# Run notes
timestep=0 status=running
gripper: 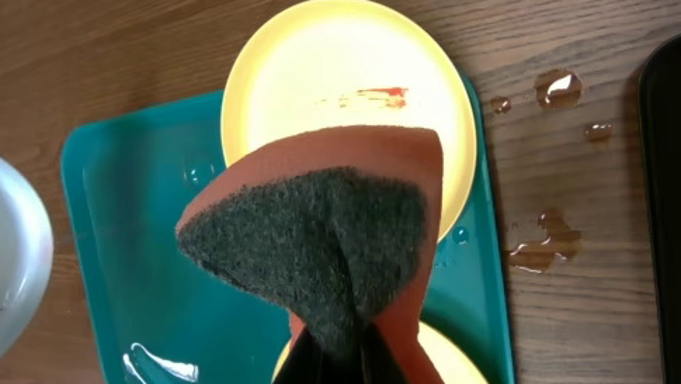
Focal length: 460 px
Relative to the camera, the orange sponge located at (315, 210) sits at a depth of 8.9 cm.
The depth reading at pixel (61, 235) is 49.9 cm.
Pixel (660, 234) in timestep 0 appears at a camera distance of 25.1 cm.
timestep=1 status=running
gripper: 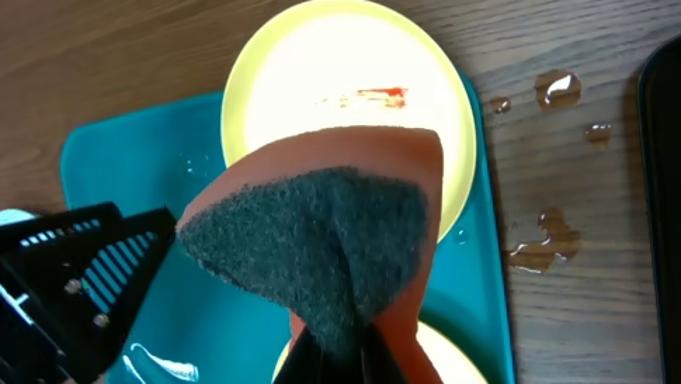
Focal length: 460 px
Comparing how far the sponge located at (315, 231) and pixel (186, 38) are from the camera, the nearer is the sponge located at (315, 231).
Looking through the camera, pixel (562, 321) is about 29.0 cm away.
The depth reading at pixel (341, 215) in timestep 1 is 8.9 cm.
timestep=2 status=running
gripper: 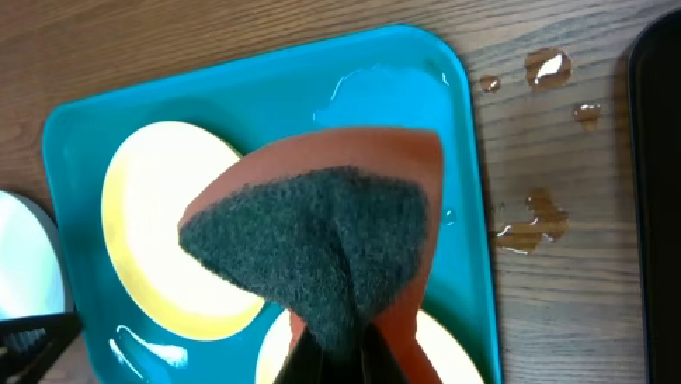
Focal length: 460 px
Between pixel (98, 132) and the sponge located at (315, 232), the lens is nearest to the sponge located at (315, 232).
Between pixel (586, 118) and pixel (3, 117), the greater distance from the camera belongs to pixel (3, 117).
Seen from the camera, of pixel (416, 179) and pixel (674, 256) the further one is pixel (674, 256).
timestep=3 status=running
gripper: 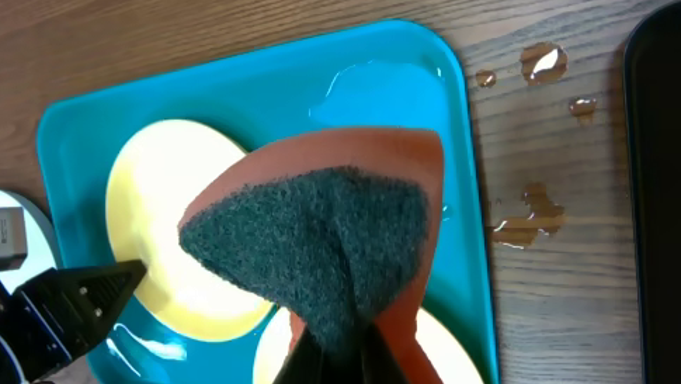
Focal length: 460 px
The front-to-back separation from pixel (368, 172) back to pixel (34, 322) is 23.8 cm.
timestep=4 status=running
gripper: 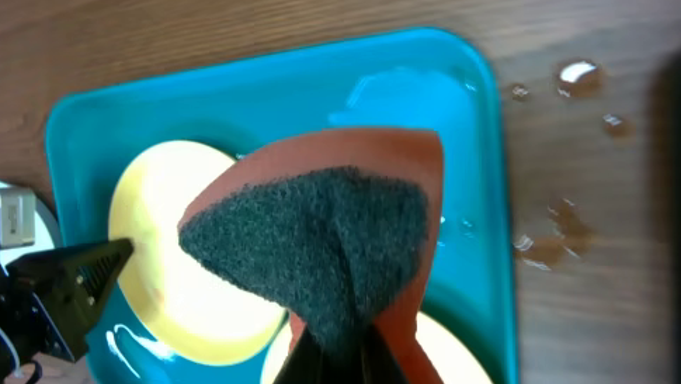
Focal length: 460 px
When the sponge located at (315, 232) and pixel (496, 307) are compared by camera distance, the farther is pixel (496, 307).
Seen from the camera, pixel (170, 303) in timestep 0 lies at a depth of 43.8 cm.
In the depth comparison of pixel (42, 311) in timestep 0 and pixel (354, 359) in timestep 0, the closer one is pixel (354, 359) in timestep 0.
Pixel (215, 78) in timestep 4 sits 34.8 cm from the camera.
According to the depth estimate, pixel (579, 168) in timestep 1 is 27.2 cm from the camera.
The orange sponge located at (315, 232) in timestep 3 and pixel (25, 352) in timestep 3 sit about 33.4 cm from each other.
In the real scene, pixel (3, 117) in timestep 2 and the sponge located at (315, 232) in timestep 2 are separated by 54.6 cm, point to point.
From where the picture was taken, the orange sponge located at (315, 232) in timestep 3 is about 8.7 cm away.
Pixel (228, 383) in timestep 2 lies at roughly 41.7 cm from the camera.
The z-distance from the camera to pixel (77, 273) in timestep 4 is 35.0 cm.
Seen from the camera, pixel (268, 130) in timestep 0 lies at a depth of 34.0 cm.
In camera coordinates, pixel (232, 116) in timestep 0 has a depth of 33.6 cm.
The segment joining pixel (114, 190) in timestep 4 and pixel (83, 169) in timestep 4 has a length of 4.3 cm.
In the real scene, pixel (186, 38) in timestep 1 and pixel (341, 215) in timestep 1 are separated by 34.9 cm, point to point.
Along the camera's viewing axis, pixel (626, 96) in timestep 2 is 25.2 cm out.
